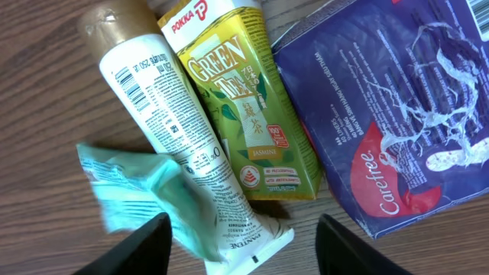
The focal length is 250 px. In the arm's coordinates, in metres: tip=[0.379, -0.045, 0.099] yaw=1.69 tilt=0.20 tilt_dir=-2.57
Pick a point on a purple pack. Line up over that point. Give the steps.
Purple pack: pixel (383, 62)
Going straight down, the gripper lands at: (251, 164)
Error right in the picture ≈ 0.064 m
Error up in the picture ≈ 0.064 m
Picture right, in the arm's axes = (cos(yaw), sin(yaw)) = (cos(1.69), sin(1.69)) = (-0.119, 0.993)
Picture up, in the arm's axes = (-sin(yaw), cos(yaw)) = (-0.993, -0.119)
Move = error right × picture right + error up × picture up = 0.064 × (-0.119, 0.993) + 0.064 × (-0.993, -0.119) = (-0.071, 0.056) m
Target = tip + move = (0.379, -0.045) + (-0.071, 0.056) = (0.308, 0.011) m
Length of the move = √((-0.071)² + 0.056²) = 0.090 m
Lined up before moving (within 0.02 m)? 0.090 ≥ 0.02, so no
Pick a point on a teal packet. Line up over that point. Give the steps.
Teal packet: pixel (126, 174)
Going straight down, the gripper lands at: (251, 164)
Error right in the picture ≈ -0.081 m
Error up in the picture ≈ -0.007 m
Picture right, in the arm's axes = (cos(yaw), sin(yaw)) = (cos(1.69), sin(1.69)) = (-0.119, 0.993)
Picture up, in the arm's axes = (-sin(yaw), cos(yaw)) = (-0.993, -0.119)
Move = error right × picture right + error up × picture up = -0.081 × (-0.119, 0.993) + (-0.007) × (-0.993, -0.119) = (0.017, -0.080) m
Target = tip + move = (0.379, -0.045) + (0.017, -0.080) = (0.396, -0.125) m
Length of the move = √(0.017² + (-0.080)²) = 0.082 m
Lined up before moving (within 0.02 m)? 0.082 ≥ 0.02, so no
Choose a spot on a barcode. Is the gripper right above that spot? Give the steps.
Barcode: pixel (124, 77)
Going straight down, the gripper lands at: (251, 164)
Error right in the picture ≈ -0.075 m
Error up in the picture ≈ 0.054 m
Picture right, in the arm's axes = (cos(yaw), sin(yaw)) = (cos(1.69), sin(1.69)) = (-0.119, 0.993)
Picture up, in the arm's axes = (-sin(yaw), cos(yaw)) = (-0.993, -0.119)
Move = error right × picture right + error up × picture up = -0.075 × (-0.119, 0.993) + 0.054 × (-0.993, -0.119) = (-0.045, -0.081) m
Target = tip + move = (0.379, -0.045) + (-0.045, -0.081) = (0.334, -0.126) m
Length of the move = √((-0.045)² + (-0.081)²) = 0.093 m
Lined up (within 0.02 m)? 0.093 ≥ 0.02, so no
